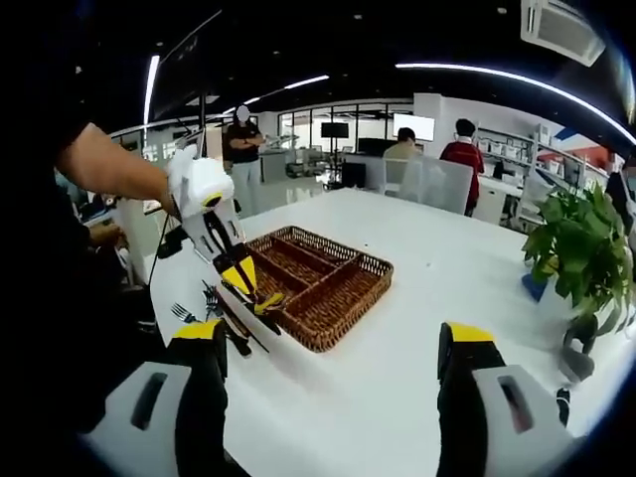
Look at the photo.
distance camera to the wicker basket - 43.2 cm
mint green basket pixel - not visible
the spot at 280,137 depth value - 544.8 cm
